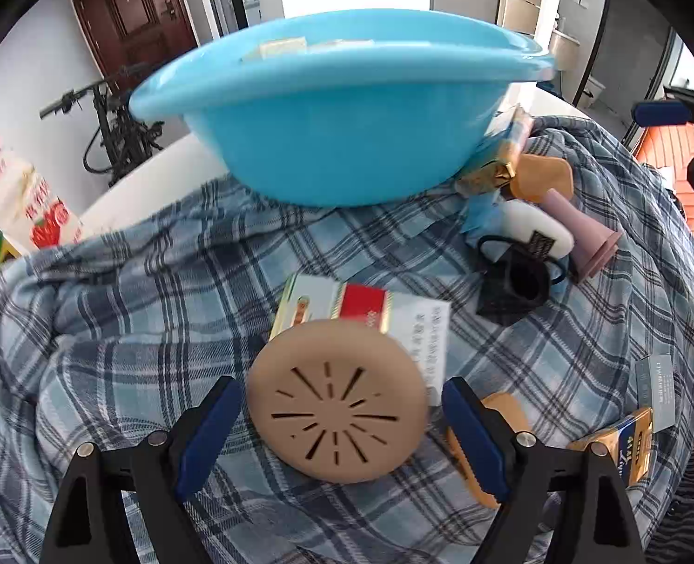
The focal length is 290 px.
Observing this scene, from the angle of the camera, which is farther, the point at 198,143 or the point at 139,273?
the point at 198,143

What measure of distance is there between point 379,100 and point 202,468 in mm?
146

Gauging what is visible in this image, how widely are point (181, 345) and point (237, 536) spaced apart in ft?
0.344

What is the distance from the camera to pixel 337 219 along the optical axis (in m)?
0.201

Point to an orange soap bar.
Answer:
[505, 410]

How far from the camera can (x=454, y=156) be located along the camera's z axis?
0.510 ft

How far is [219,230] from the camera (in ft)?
0.585

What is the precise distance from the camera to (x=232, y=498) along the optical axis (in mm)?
84

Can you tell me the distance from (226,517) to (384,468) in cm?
8.1

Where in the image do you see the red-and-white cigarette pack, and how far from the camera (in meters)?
(365, 308), 0.142 meters

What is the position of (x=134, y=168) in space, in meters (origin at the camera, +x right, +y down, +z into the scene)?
(-0.817, -0.462, 0.821)

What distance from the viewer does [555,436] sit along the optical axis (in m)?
0.121

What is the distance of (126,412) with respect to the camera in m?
0.090

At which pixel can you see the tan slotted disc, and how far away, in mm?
(337, 401), 109 mm

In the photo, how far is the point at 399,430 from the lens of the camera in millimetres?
105

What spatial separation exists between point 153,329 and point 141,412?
0.216 feet

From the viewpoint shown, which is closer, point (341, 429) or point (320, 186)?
point (341, 429)

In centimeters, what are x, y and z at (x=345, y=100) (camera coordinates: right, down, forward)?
(0.0, -7.2, 9.7)

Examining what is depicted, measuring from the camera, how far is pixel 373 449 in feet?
0.346

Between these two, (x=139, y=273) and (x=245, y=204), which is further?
(x=245, y=204)
